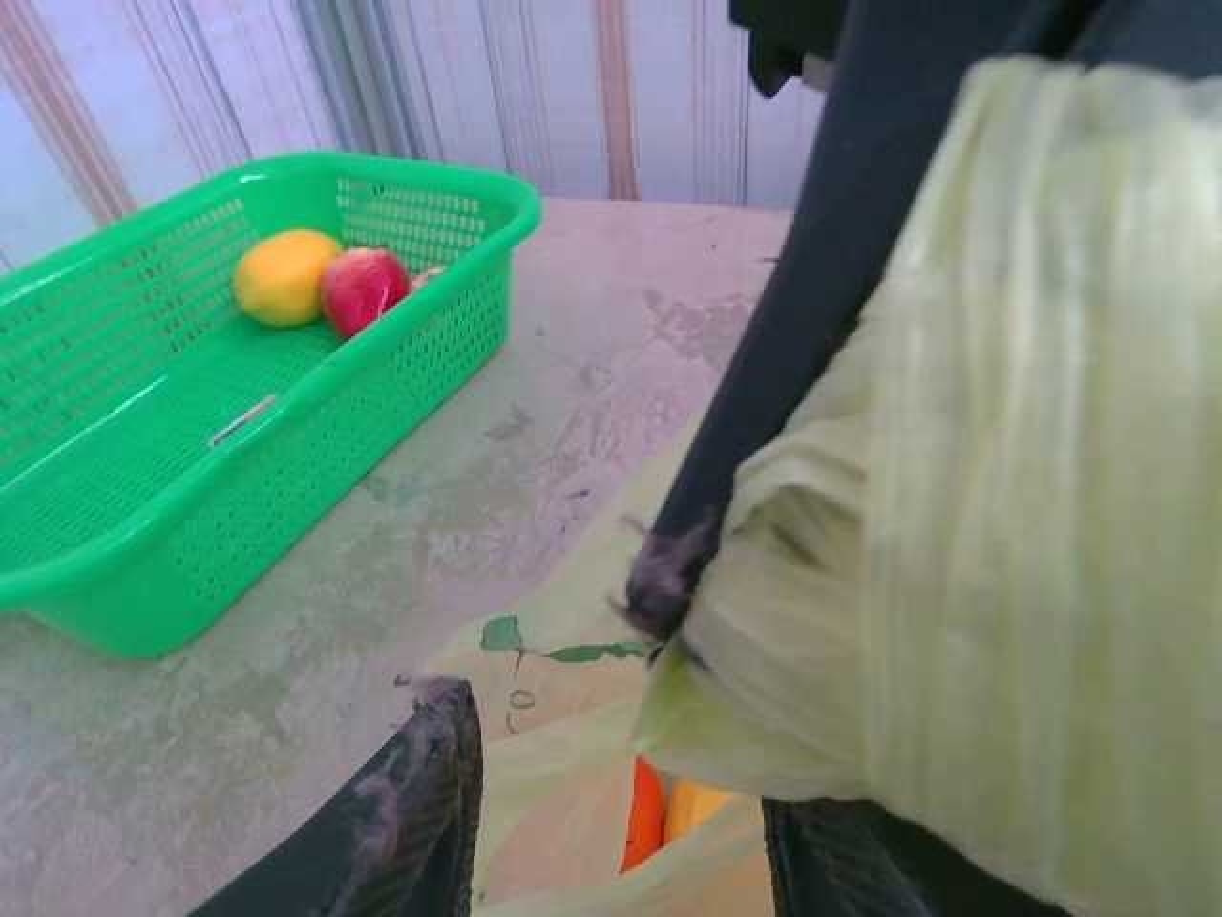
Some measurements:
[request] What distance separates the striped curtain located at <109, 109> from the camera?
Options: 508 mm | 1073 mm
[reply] 508 mm
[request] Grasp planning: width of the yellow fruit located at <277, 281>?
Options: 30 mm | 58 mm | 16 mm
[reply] 58 mm
